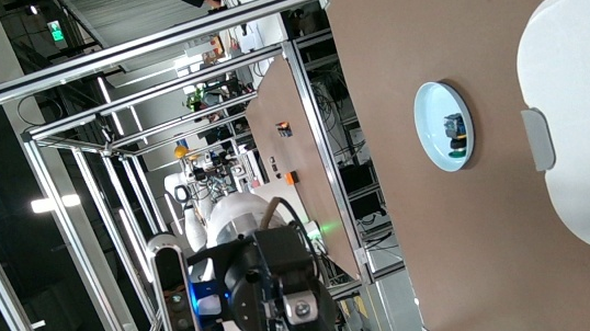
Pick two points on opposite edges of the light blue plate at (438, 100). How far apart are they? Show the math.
Real size ≈ 18.1 cm
Edges: (433, 82), (455, 170)
Size in the image = sqrt((455 - 433)^2 + (170 - 82)^2) = 91 px
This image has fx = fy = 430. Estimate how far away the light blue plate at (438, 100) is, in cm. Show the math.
Distance = focal length * real size / size in the image = 430 * 18.1 / 91 = 85.5 cm
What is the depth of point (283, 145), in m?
2.85
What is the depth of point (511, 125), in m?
0.68
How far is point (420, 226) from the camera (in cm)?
117.6
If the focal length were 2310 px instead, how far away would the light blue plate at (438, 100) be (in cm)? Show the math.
Distance = focal length * real size / size in the image = 2310 * 18.1 / 91 = 459.5 cm
